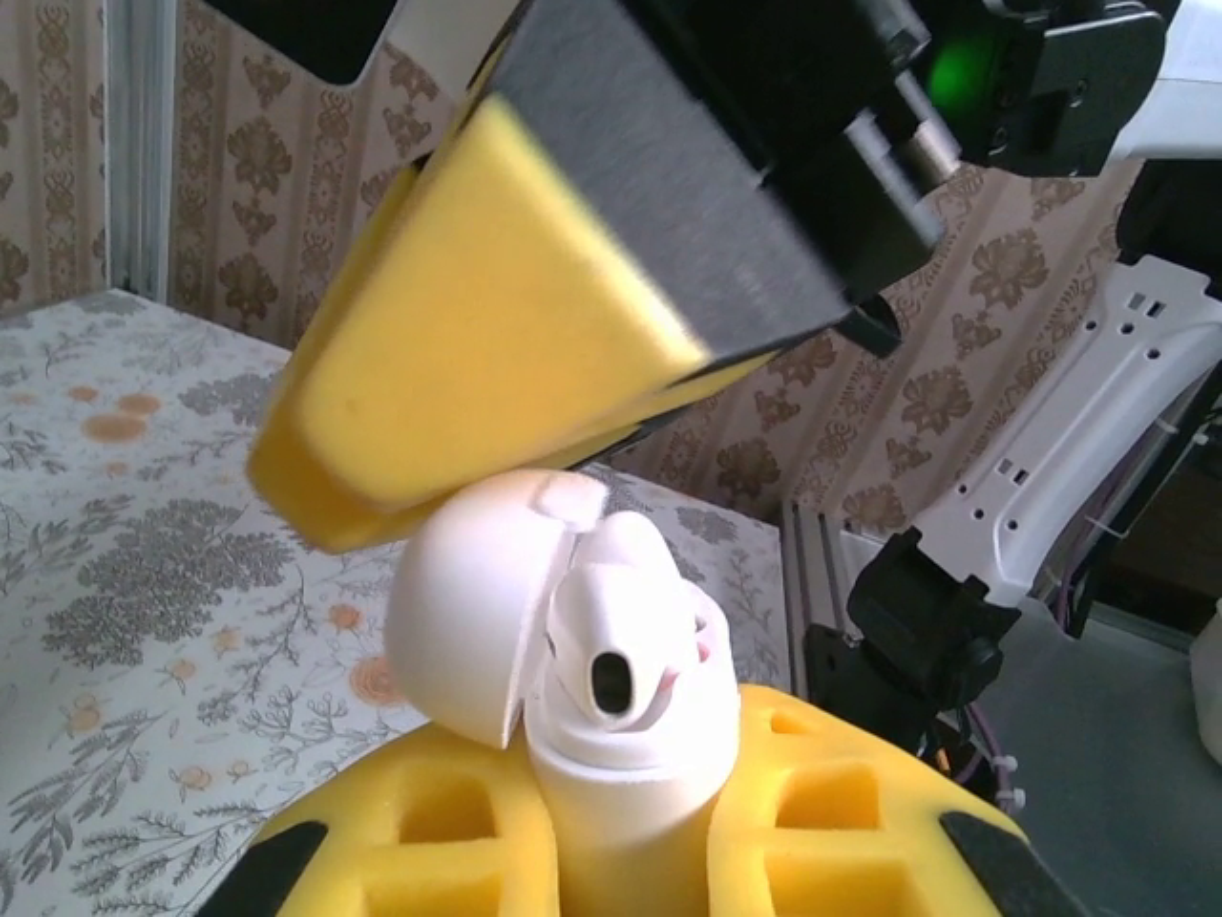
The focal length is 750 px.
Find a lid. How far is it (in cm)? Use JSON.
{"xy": [478, 574], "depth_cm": 6.6}
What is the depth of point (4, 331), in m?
0.612
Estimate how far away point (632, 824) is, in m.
0.064
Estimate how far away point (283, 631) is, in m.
0.434
